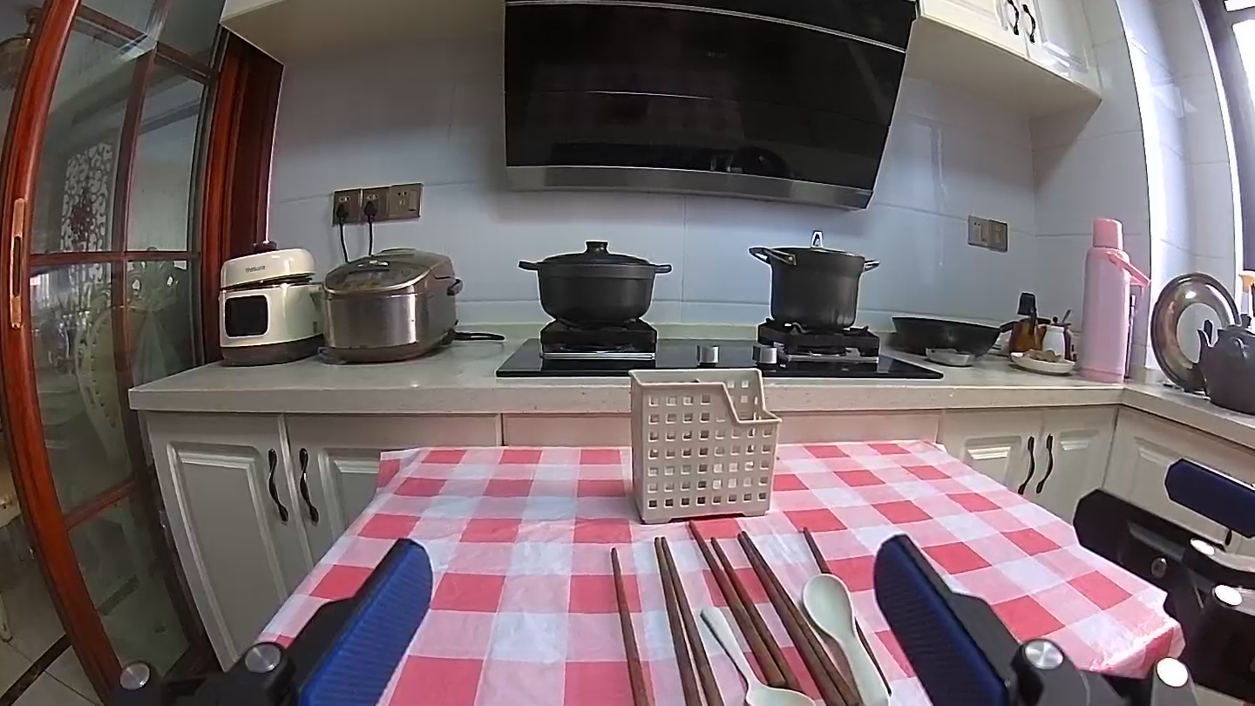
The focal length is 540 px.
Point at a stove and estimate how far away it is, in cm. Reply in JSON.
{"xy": [580, 352], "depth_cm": 97.3}
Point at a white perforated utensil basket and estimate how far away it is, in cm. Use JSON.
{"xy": [706, 431], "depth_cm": 53.7}
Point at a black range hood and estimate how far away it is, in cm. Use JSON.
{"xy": [672, 57], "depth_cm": 99.3}
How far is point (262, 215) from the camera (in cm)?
114.7
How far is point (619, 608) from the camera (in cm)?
39.4
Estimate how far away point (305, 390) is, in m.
0.721
